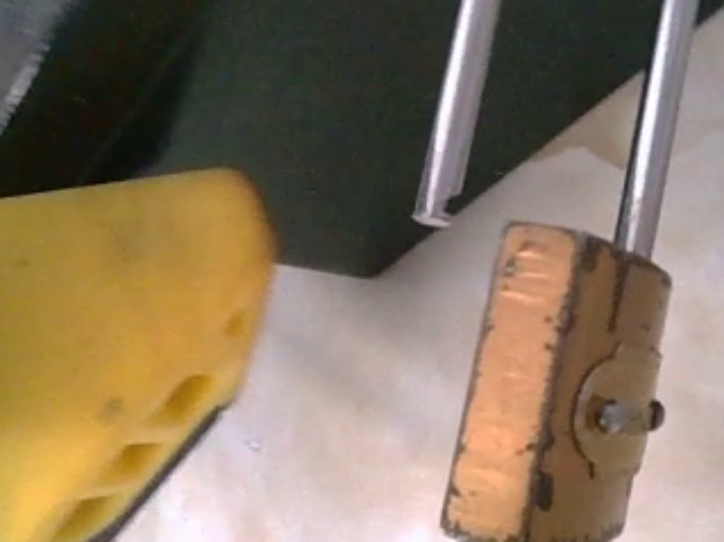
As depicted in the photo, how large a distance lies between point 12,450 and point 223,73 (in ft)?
0.193

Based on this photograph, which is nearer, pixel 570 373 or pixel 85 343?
pixel 570 373

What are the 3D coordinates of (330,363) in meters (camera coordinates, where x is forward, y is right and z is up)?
(0.215, -0.007, -0.022)

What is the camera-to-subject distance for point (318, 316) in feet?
0.729

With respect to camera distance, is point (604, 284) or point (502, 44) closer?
point (604, 284)

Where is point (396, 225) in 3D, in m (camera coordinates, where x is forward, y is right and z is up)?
(0.185, 0.007, 0.009)

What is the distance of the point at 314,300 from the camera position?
0.739 feet

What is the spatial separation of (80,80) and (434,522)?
103 millimetres

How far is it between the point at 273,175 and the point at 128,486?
5.7 cm

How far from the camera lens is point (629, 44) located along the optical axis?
145 millimetres

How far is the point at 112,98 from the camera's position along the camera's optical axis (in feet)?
0.444

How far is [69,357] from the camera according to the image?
0.404 feet

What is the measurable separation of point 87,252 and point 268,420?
117 mm

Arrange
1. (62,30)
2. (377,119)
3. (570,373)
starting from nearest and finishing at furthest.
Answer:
(570,373), (62,30), (377,119)

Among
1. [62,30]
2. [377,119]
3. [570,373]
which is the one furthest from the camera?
[377,119]

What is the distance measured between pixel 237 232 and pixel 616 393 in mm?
65

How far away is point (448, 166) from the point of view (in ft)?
0.301

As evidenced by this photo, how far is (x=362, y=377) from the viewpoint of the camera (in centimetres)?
20.4

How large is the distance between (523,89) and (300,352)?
3.99 inches

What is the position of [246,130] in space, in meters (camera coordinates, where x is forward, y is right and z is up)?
(0.148, -0.018, 0.022)

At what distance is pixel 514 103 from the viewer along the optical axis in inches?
6.00

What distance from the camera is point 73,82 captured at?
131 mm

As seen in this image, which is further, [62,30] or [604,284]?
[62,30]
